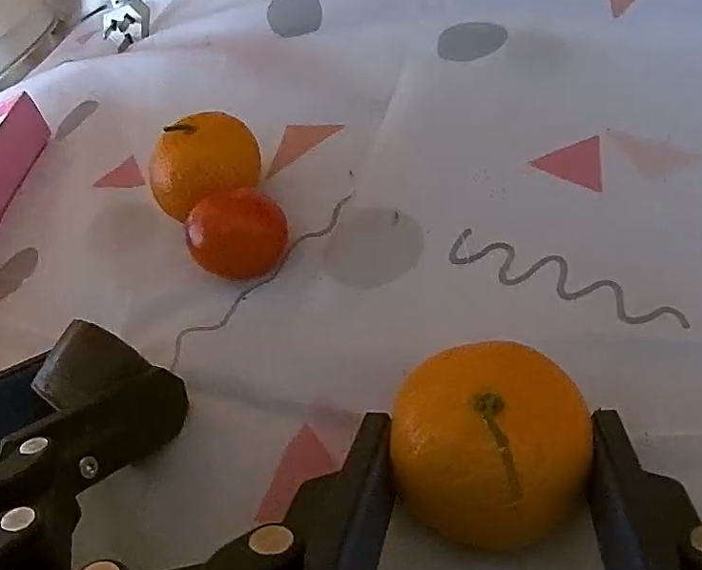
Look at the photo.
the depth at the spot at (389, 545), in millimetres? 114mm.
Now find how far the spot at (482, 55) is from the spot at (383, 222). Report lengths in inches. 4in.
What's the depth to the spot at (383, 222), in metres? 0.18m.
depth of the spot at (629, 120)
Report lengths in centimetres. 18cm.
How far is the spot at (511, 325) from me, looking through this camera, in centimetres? 14cm.
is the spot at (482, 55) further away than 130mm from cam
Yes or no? Yes.
